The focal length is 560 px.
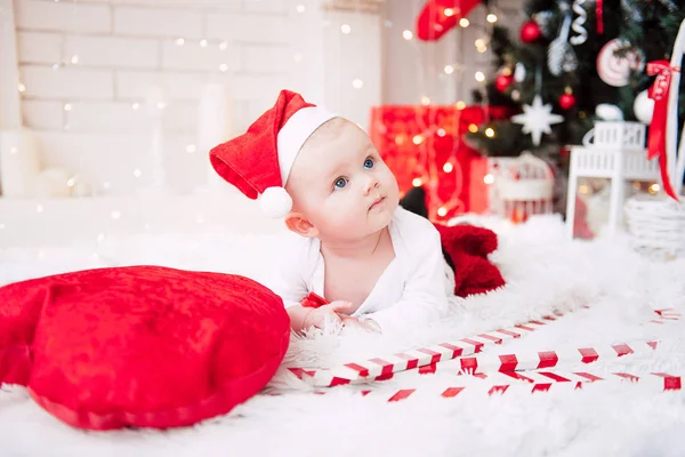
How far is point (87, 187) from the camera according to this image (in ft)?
6.38

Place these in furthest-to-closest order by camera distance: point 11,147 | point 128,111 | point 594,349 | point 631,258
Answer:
point 128,111 > point 11,147 > point 631,258 > point 594,349

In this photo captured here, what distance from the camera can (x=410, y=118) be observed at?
6.82 ft

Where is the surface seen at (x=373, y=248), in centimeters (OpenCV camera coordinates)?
(5, 3, 94)

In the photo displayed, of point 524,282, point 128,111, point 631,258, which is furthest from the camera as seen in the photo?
point 128,111

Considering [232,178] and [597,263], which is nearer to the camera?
[232,178]

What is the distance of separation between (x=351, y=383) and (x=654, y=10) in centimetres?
146

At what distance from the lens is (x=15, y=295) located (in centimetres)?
64

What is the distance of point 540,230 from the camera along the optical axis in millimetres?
1791

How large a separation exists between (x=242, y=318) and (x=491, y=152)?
1682 mm

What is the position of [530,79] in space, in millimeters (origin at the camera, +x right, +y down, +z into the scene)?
(668, -530, 2004)

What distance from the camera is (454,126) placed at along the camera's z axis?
2150mm

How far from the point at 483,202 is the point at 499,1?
2.99ft

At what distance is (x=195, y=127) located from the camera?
215 centimetres

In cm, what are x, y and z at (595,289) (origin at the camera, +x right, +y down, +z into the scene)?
(50, 12, 111)

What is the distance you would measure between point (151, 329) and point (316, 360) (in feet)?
0.76

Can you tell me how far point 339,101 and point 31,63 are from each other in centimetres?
106

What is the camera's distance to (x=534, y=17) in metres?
1.98

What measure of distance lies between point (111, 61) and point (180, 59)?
0.24m

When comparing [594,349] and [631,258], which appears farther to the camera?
[631,258]

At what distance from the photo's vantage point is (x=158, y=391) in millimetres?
543

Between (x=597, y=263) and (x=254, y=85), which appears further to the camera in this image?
(x=254, y=85)

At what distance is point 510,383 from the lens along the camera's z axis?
679 mm
